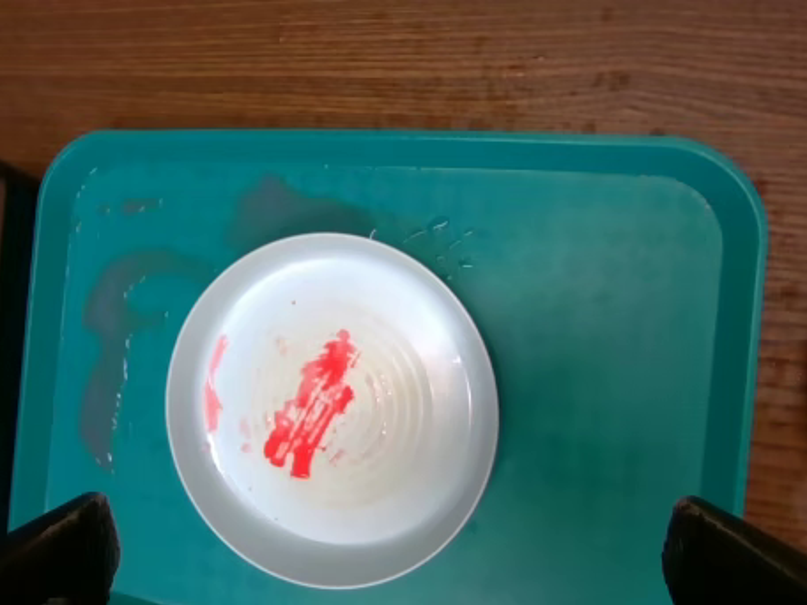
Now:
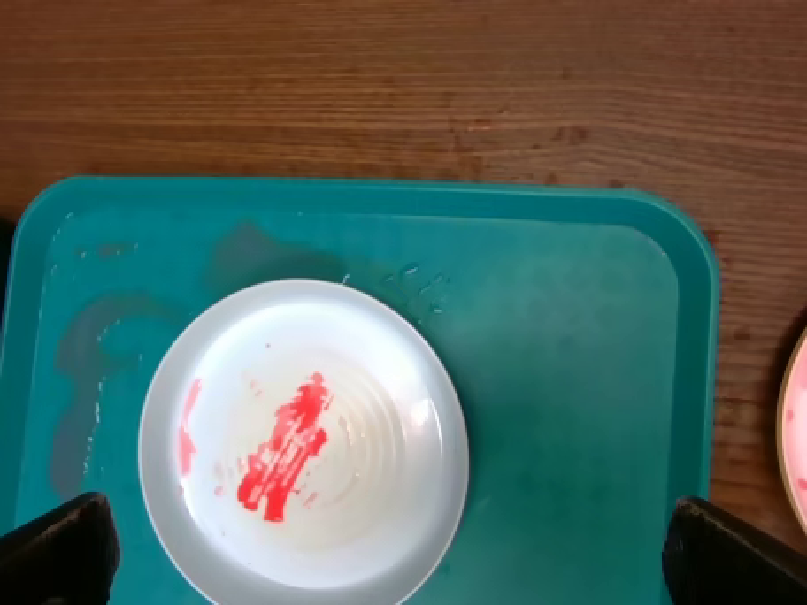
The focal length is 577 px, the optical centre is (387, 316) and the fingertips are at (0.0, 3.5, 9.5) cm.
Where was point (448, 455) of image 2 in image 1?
[477, 416]
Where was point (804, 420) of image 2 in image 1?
out of view
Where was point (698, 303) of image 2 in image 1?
[743, 259]
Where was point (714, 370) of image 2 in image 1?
[758, 331]
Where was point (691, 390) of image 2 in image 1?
[732, 352]
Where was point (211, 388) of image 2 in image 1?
[237, 345]
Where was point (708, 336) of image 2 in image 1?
[753, 295]
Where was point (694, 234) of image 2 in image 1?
[743, 185]
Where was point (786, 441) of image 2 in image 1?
out of view
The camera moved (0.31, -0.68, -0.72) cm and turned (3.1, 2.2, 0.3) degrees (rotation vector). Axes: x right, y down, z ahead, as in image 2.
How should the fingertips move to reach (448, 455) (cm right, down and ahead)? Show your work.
Match in image 1: (477, 416)
Lens distortion: small
Without the rotation = (477, 416) rotated by (-3.1, -2.2, -0.3) degrees = (456, 447)
Shift in x = 456 - 448 = 8 px, too small to triangulate
Estimated depth ~ 30.1 cm
Right of the camera = (x - centre x) * depth / focal length = (448 - 387) * 30.1 / 577 = 3.2 cm
Down from the camera = (y - centre y) * depth / focal length = (455 - 316) * 30.1 / 577 = 7.3 cm
From the fingertips = (right, down, depth) - fingertips = (3.2, 7.3, 30.1) - (0.0, 3.5, 9.5) = (3.2, 3.8, 20.6) cm
Would closing now pinch that exact spot? no
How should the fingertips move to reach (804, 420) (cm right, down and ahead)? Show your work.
Match in image 1: out of view, so can't triangulate
Estimated depth ~ 26.2 cm
Right of the camera ~ 19.2 cm
Down from the camera ~ 4.8 cm
From the fingertips = (right, down, depth) - fingertips = (19.2, 4.8, 26.2) - (0.0, 3.5, 9.5) = (19.2, 1.3, 16.7) cm
Would closing now pinch that exact spot? no
